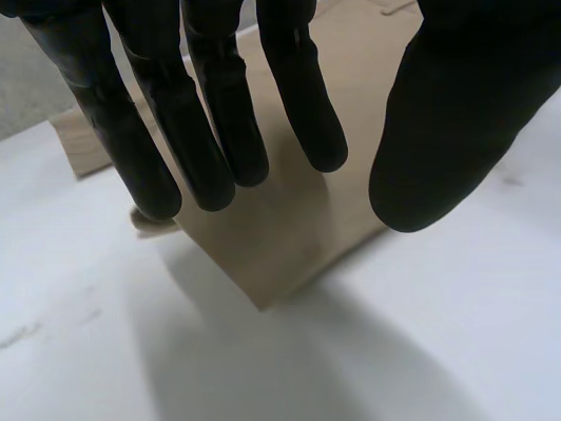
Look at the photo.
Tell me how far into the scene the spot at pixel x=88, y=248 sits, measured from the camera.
27.6 centimetres
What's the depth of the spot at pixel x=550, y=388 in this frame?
16.3 centimetres
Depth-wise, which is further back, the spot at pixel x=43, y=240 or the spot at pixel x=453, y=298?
the spot at pixel x=43, y=240
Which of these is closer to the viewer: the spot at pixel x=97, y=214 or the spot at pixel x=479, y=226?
the spot at pixel x=479, y=226
